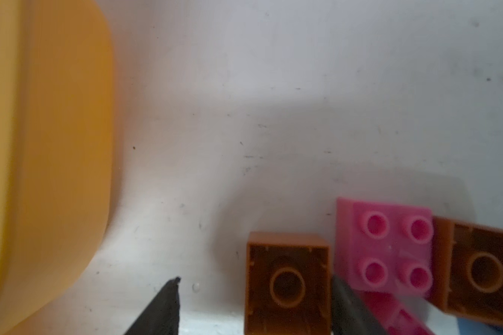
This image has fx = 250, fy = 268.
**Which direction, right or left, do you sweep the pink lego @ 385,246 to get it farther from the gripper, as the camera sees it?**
Right.

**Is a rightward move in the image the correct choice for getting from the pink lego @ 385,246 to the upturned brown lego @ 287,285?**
No.

